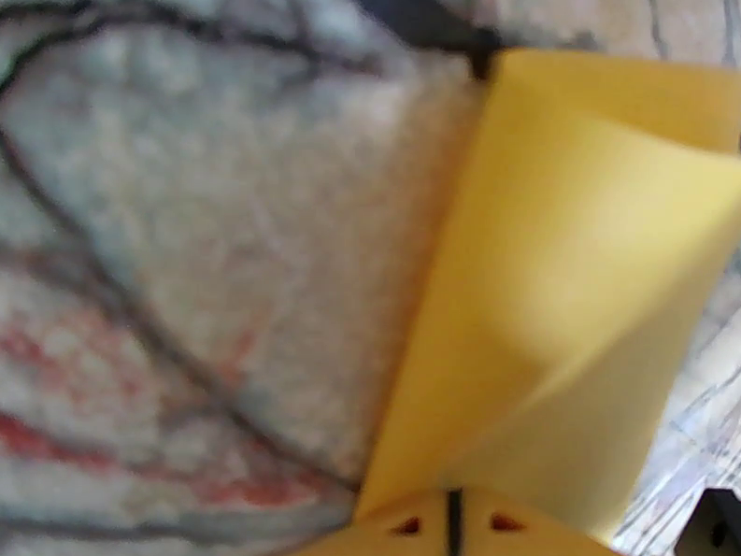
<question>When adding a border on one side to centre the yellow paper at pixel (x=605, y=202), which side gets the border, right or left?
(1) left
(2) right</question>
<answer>2</answer>
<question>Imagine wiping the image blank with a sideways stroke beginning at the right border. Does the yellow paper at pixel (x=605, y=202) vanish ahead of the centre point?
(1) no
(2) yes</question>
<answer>2</answer>
